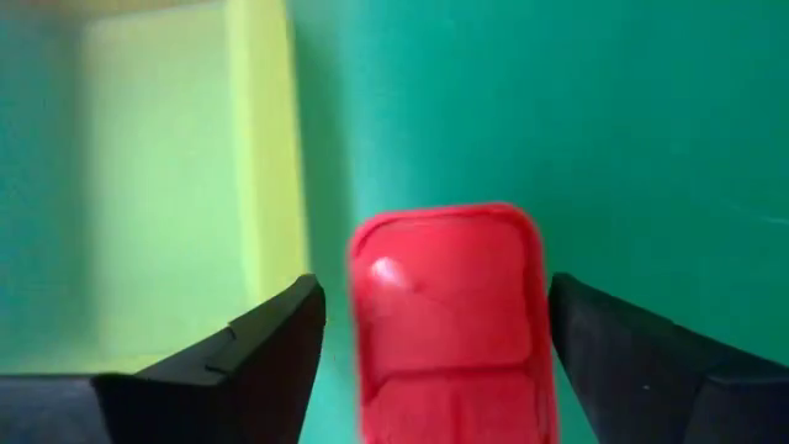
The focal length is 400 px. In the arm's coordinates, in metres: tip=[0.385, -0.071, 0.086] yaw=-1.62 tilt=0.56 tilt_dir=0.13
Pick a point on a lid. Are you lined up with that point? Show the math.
Lid: at (446, 307)
Where the gripper would land: (435, 297)
Offset right in the image ≈ 0.003 m
Offset up in the image ≈ -0.003 m
Image right, in the arm's axes = (cos(yaw), sin(yaw)) = (cos(-1.62), sin(-1.62)) = (-0.049, -0.999)
Image up, in the arm's axes = (-sin(yaw), cos(yaw)) = (0.999, -0.049)
Move = offset right × image right + offset up × image up = 0.003 × (-0.049, -0.999) + (-0.003) × (0.999, -0.049) = (-0.003, -0.003) m
Target = tip + move = (0.385, -0.071) + (-0.003, -0.003) = (0.382, -0.074) m
Distance to move = √((-0.003)² + (-0.003)²) = 0.004 m
Lined up (within 0.02 m)? 0.004 < 0.02, so yes
